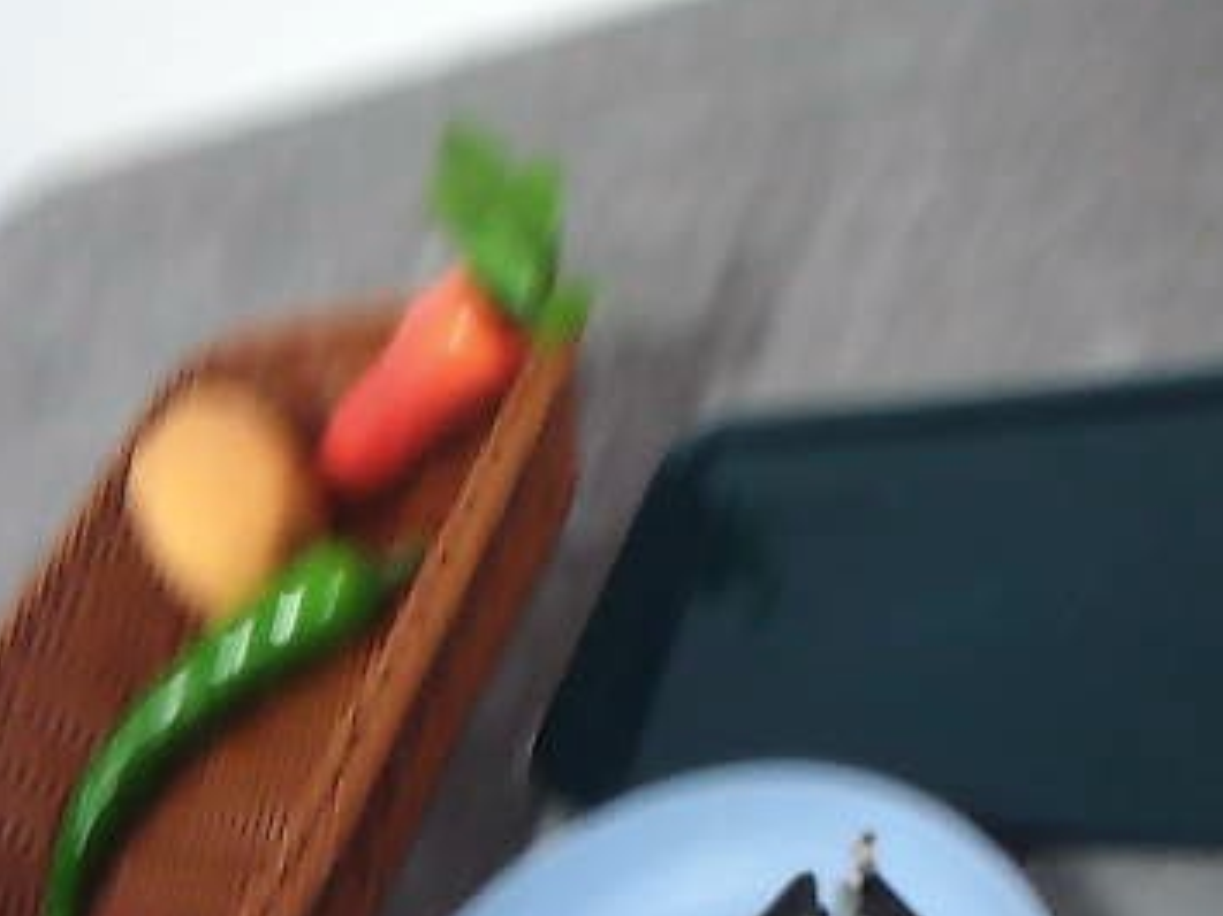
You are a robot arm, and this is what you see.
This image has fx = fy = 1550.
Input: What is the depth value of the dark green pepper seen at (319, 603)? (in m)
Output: 0.524 m
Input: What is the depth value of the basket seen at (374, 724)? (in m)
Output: 0.442 m
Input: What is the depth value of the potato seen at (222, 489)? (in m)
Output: 0.537 m
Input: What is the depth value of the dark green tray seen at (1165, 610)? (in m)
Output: 0.417 m
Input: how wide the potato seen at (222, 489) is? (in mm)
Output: 71 mm
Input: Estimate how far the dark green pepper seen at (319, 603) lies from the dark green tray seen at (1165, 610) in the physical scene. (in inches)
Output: 11.1 in
